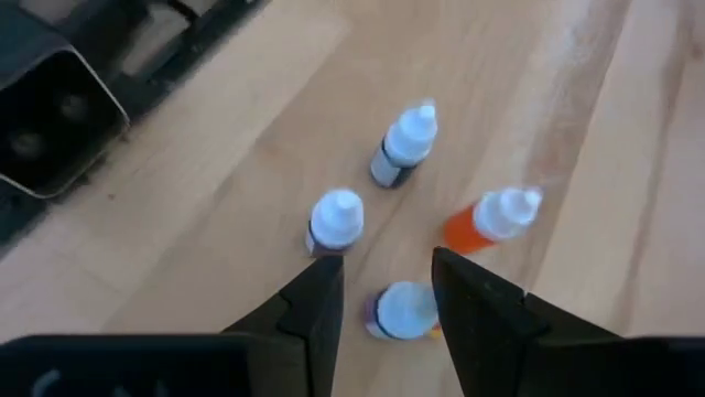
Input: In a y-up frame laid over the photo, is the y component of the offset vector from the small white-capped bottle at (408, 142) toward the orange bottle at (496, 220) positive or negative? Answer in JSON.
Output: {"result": "negative"}
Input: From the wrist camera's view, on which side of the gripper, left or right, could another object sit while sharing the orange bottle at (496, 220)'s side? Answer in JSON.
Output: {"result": "right"}
